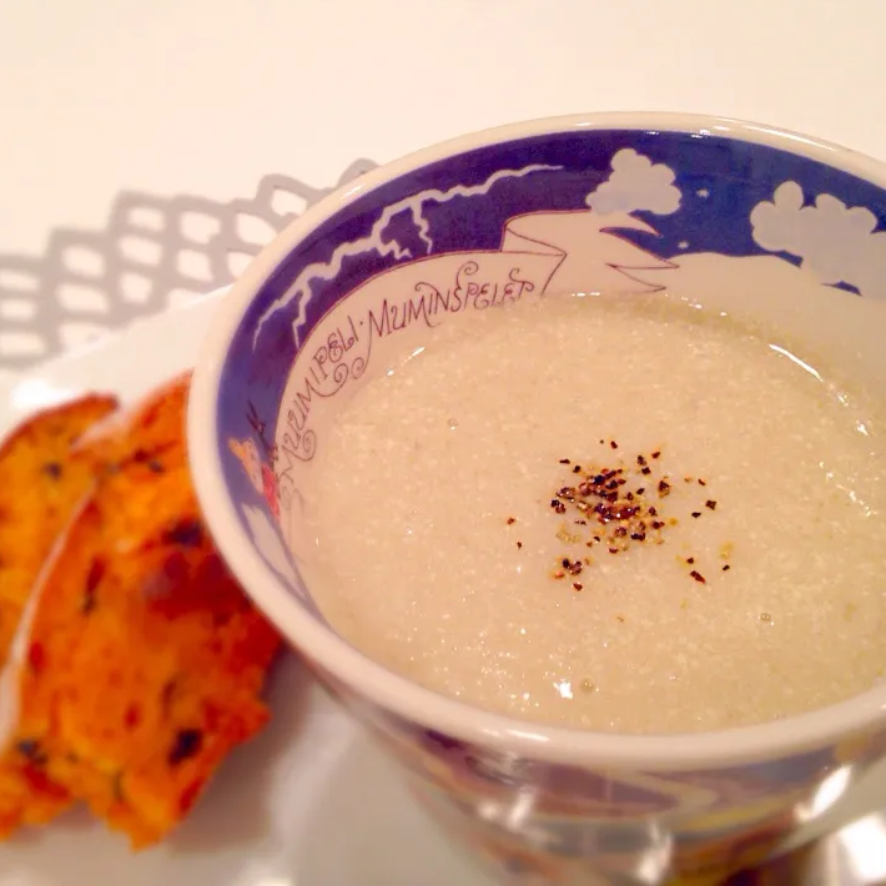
Tell me the distance from the viewpoint to the ground pepper sprinkle. Report lengths in cm.
=> 19.4 cm.
Depth of the creamy soup from the viewer? Report lengths in cm.
=> 19.4 cm.
Tell me the distance between the camera and the surface at (648, 590). Report lengths in cm.
=> 18.5 cm.
Give the depth of the surface at (701, 533) relative to the camera. Report lengths in cm.
=> 19.2 cm.
